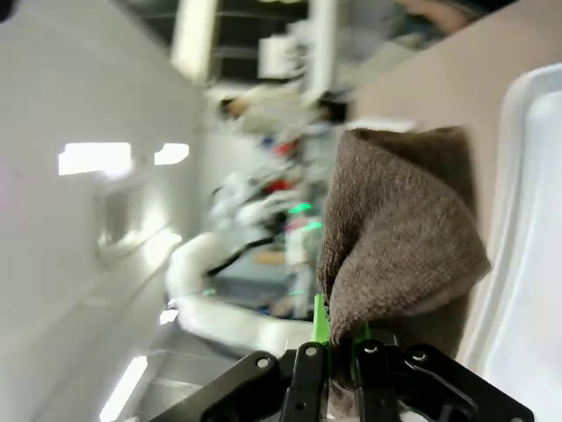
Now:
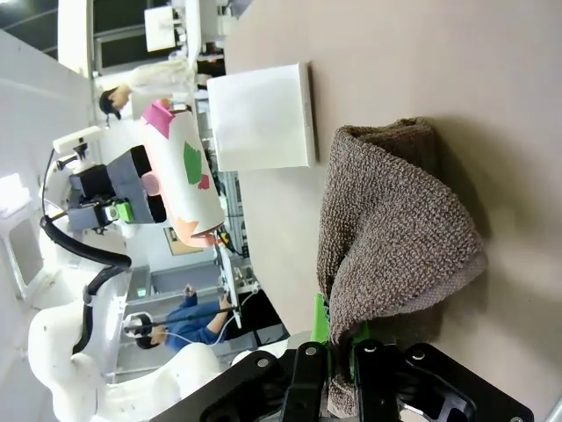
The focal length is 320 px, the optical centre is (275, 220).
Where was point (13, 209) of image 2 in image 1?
[115, 179]
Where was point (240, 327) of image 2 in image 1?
hidden
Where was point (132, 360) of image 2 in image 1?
[176, 347]
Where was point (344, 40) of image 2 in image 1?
[435, 117]
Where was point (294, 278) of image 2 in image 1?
hidden
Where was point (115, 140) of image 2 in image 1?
[218, 147]
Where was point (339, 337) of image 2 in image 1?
on the gripper
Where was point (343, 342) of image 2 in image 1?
on the gripper
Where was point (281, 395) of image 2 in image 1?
on the gripper
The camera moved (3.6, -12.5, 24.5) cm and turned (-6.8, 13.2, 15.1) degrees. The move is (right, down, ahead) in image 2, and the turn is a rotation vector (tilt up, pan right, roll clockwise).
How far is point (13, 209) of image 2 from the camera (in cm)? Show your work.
Same point in image 1: (115, 179)
Lens distortion: too large to triangulate
Estimated depth ≈ 210.6 cm
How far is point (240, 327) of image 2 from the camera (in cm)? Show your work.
Same point in image 1: hidden, so can't triangulate
Estimated depth ≈ 238.5 cm
